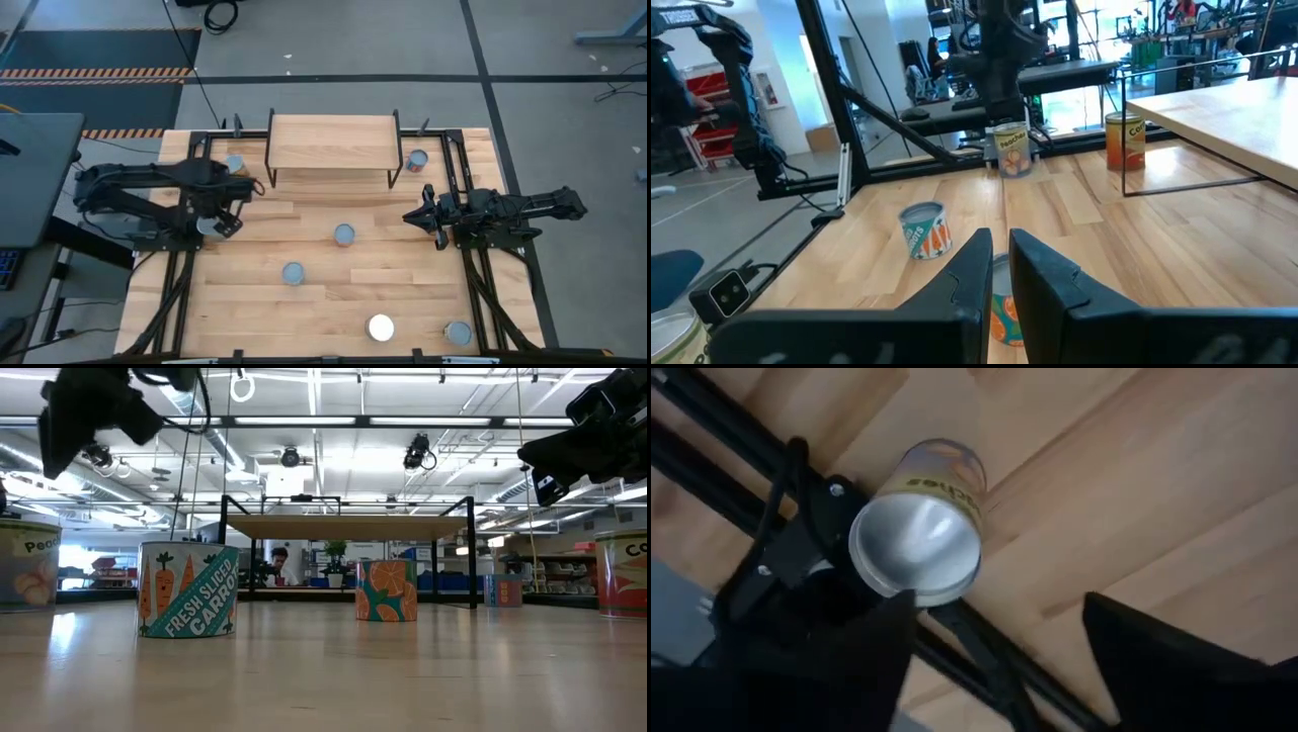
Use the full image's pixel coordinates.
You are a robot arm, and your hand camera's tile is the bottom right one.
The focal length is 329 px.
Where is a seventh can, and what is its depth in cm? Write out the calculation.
Pixel: (915, 550)
Edges: (856, 516), (980, 527)
Span in pixels = sqrt((980 - 856)^2 + (527 - 516)^2) = 124 px
Real span ≈ 5.9 cm
Depth = focal length * real span / span in pixels = 329 * 5.9 / 124 = 15.7 cm
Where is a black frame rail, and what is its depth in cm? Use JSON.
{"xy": [734, 501], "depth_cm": 24.6}
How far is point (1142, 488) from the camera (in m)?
0.242
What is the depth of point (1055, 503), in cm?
25.2
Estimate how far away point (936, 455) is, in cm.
19.9
